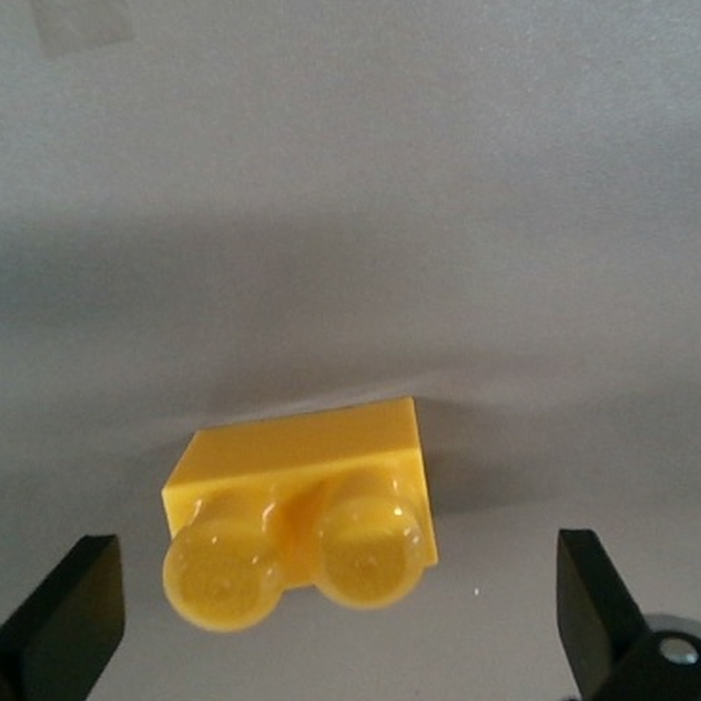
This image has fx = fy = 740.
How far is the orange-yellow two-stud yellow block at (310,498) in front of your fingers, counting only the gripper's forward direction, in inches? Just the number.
0.4
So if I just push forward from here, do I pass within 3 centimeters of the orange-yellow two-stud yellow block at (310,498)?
Yep.
